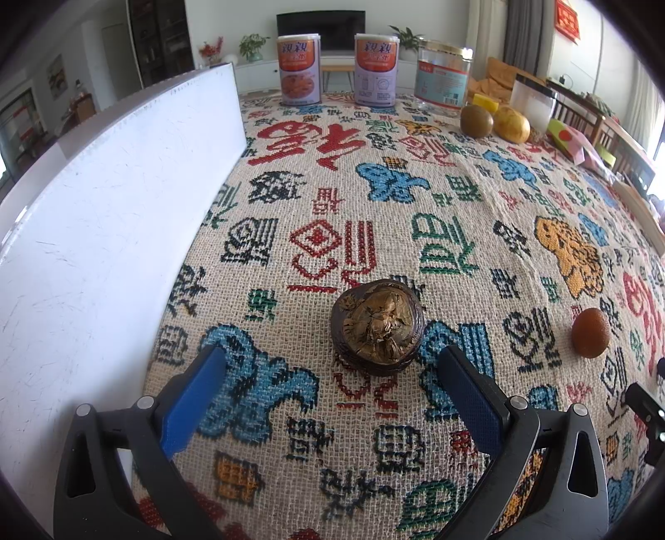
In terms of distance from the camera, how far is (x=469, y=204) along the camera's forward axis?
0.181 m

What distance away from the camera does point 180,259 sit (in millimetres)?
145

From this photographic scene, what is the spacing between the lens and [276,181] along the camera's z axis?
19.7 cm

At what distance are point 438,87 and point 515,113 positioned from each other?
125 millimetres

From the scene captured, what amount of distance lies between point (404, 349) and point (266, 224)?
118mm

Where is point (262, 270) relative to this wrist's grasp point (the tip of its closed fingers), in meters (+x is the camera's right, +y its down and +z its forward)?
(-0.038, -0.038, 0.013)

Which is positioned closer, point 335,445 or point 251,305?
point 335,445

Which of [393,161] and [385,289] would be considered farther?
[393,161]

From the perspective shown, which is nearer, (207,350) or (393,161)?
(207,350)

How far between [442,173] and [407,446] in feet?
0.710

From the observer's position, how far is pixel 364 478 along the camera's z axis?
80 mm

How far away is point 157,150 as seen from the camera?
10.5 centimetres

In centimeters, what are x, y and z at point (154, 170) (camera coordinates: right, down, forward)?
(-9.5, -5.6, 10.7)

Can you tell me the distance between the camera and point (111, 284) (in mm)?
84

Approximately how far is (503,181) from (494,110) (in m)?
0.207

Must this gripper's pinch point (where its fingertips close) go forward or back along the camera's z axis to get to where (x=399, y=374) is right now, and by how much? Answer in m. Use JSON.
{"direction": "back", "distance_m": 0.024}

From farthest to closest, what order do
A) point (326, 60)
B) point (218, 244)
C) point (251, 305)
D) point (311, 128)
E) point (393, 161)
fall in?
point (326, 60), point (311, 128), point (393, 161), point (218, 244), point (251, 305)

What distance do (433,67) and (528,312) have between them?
36.2 cm

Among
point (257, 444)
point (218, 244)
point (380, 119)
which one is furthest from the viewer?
point (380, 119)

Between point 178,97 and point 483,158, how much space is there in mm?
298

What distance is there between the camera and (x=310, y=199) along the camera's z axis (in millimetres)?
181

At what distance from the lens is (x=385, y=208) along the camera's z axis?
6.85 inches

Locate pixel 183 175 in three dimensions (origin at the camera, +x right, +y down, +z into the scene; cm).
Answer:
(-9.4, -6.5, 13.7)

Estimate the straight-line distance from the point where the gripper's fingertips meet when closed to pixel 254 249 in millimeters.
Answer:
72

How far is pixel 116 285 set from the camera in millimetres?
87

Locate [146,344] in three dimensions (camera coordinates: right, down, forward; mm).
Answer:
(-97, 37, 107)

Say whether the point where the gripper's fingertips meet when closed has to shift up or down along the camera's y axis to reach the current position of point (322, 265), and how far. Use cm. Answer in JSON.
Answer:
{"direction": "up", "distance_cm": 4.0}
